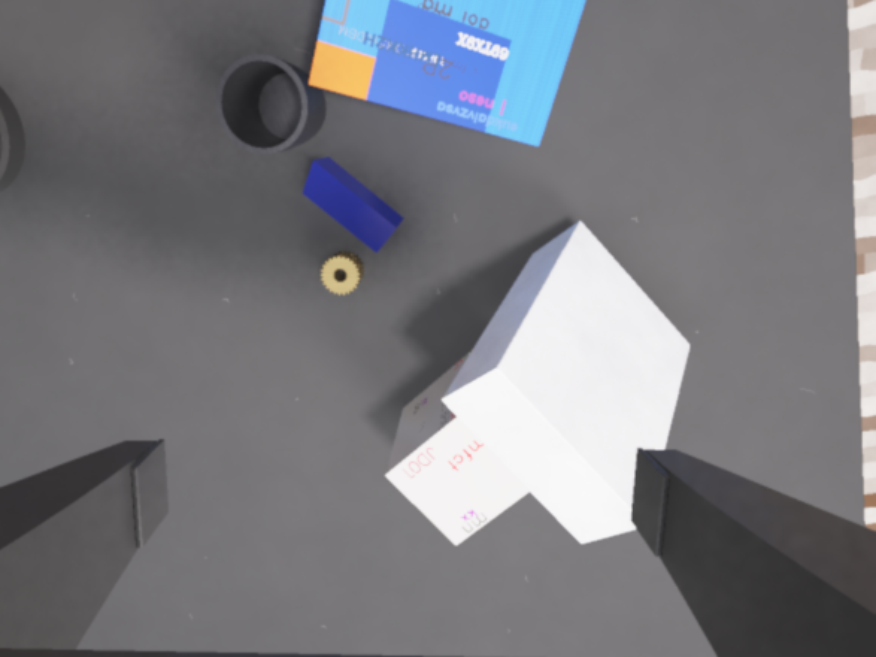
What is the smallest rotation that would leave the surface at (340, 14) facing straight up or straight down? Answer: Approx. 30 deg.
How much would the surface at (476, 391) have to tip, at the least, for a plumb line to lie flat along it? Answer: Approx. 61 deg.
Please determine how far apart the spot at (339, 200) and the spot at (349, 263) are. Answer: Approx. 4.2 centimetres.
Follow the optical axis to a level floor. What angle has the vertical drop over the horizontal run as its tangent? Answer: Approx. 73 deg.
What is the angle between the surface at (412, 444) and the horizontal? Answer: Approx. 89 deg.
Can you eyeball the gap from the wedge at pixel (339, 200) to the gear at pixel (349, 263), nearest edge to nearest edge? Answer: Approx. 0.9 centimetres.
